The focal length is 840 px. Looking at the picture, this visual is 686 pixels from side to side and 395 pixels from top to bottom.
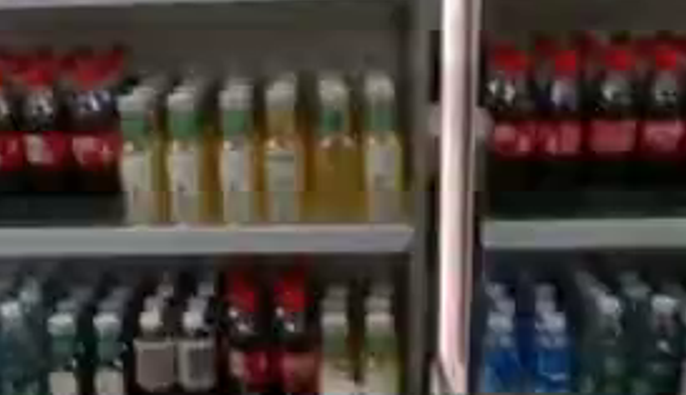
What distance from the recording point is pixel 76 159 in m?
1.239

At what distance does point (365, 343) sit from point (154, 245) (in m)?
0.358

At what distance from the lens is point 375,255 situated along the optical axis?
4.690ft

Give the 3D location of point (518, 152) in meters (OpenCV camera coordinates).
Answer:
(0.251, -0.061, 1.229)

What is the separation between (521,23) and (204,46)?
0.553 m

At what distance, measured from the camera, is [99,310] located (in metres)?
1.345

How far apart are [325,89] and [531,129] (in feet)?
0.989

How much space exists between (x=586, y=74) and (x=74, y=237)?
0.784m

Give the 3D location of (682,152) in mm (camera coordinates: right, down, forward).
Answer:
(484, -61, 1230)

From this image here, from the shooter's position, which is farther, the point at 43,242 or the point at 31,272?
the point at 31,272

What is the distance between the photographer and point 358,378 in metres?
1.291

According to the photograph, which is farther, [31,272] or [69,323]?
[31,272]

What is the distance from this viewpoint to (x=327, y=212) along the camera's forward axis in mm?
1253

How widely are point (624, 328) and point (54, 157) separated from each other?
2.937 ft

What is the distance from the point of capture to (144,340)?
127.2 centimetres

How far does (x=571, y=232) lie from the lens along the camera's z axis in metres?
1.221

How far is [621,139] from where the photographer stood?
122.8 centimetres

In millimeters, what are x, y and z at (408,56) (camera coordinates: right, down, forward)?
(115, -248, 1557)

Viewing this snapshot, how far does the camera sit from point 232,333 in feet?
4.154

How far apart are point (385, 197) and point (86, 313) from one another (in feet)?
1.740
